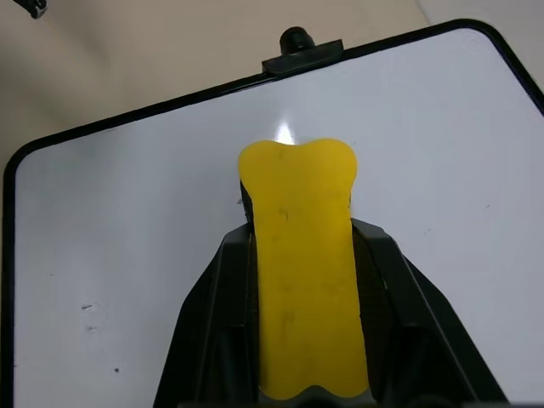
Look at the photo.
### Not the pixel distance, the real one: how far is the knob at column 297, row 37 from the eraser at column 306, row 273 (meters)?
Estimated: 0.095 meters.

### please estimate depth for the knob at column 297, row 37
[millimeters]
I'd say 130 millimeters.

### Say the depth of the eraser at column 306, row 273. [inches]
Around 3.3 inches.

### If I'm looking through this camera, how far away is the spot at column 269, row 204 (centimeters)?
The camera is 9.1 centimeters from the spot at column 269, row 204.

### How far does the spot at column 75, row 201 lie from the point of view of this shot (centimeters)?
Roughly 12.1 centimeters.

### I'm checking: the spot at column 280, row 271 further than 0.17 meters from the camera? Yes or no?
No.

